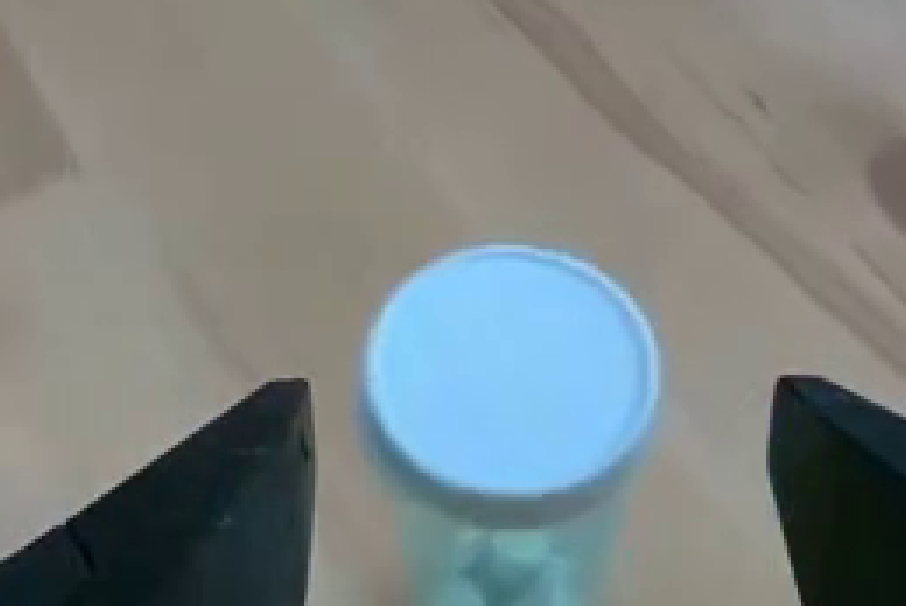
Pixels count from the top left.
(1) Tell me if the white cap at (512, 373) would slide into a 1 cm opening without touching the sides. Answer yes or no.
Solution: No
